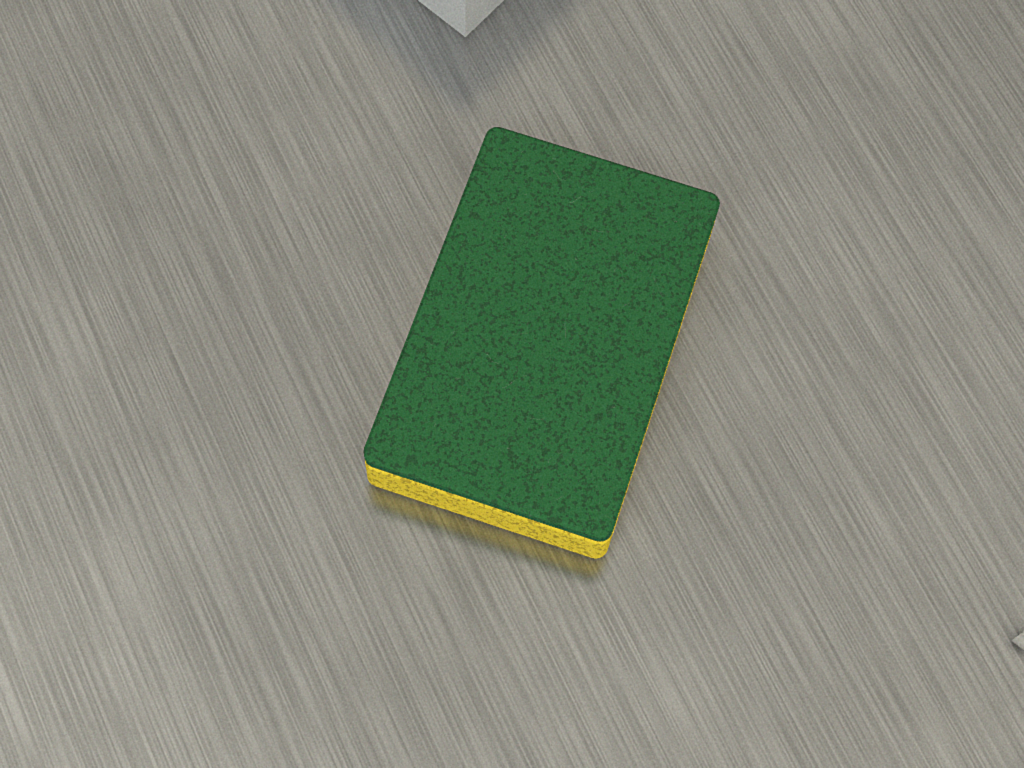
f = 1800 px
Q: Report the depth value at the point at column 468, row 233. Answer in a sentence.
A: The image puts the point at column 468, row 233 at a depth of 53.9 centimetres.
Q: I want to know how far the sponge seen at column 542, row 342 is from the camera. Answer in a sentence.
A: The distance from the camera to the sponge seen at column 542, row 342 comes out to 52.7 centimetres.
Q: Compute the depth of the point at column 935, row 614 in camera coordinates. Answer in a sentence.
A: The depth of the point at column 935, row 614 is 52.6 centimetres.
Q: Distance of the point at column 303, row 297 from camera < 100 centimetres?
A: yes
